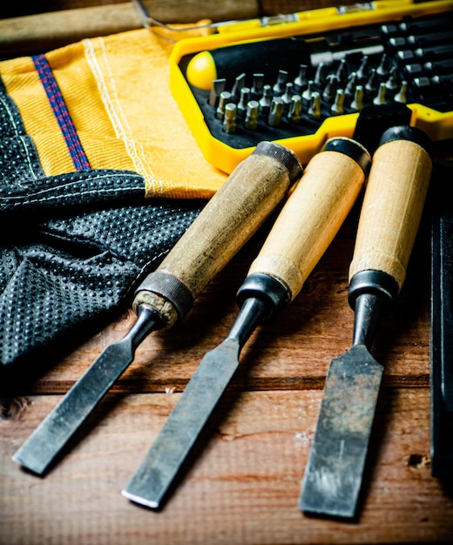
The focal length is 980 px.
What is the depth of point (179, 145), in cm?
67.3
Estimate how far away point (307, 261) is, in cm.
55.4
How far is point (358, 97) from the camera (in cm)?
66.5
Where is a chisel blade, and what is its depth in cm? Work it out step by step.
Position in the image: (342, 435)
Edges: (325, 514), (361, 345)
Span in pixels = √((361 - 325)² + (514 - 345)²) = 173 px
Actual span ≈ 8.7 cm
Depth = focal length × actual span / span in pixels = 980 × 8.7 / 173 = 49.3 cm
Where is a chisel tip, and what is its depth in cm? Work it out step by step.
Position in the image: (140, 500)
Edges: (121, 492), (158, 507)
Span in pixels = √((158 - 121)² + (507 - 492)²) = 40 px
Actual span ≈ 1.9 cm
Depth = focal length × actual span / span in pixels = 980 × 1.9 / 40 = 46.5 cm
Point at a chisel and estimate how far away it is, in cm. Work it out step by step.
Position in the image: (368, 307)
Edges: (323, 513), (407, 126)
Span in pixels = √((407 - 323)² + (513 - 126)²) = 396 px
Actual span ≈ 21.6 cm
Depth = focal length × actual span / span in pixels = 980 × 21.6 / 396 = 53.5 cm
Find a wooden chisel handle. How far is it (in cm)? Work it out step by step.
Position in the image: (220, 231)
Edges: (135, 309), (288, 151)
Span in pixels = √((288 - 135)² + (309 - 151)²) = 220 px
Actual span ≈ 12.6 cm
Depth = focal length × actual span / span in pixels = 980 × 12.6 / 220 = 56.1 cm
